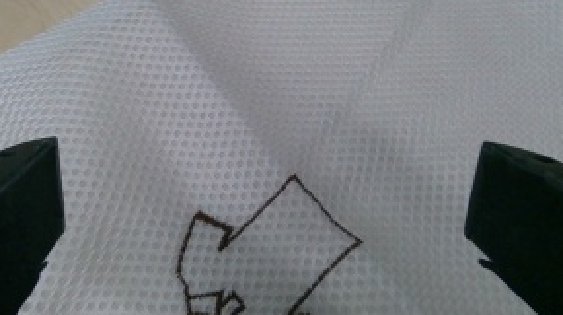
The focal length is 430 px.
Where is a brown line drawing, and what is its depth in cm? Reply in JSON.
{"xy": [258, 267], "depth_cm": 14.7}
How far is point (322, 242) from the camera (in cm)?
15.0
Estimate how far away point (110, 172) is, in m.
0.16
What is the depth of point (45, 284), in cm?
14.3
